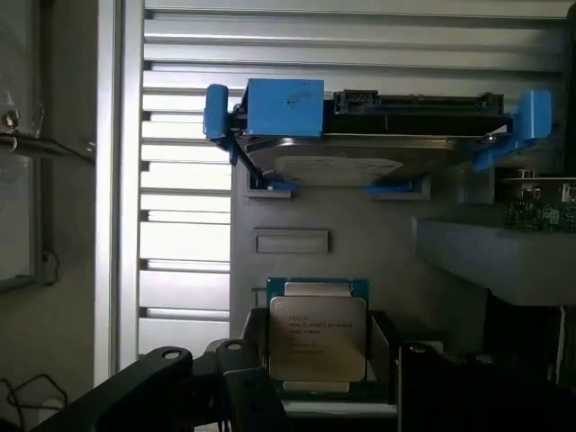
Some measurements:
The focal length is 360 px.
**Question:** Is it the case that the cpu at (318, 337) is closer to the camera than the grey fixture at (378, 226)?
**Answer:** yes

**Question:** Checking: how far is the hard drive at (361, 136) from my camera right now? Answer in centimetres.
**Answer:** 12.6 centimetres

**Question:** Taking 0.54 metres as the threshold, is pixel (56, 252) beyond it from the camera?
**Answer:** yes

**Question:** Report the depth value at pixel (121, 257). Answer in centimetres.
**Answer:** 28.9 centimetres

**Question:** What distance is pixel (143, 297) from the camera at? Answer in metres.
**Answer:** 0.288 metres

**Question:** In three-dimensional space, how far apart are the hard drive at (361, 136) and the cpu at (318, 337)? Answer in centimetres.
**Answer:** 7.7 centimetres

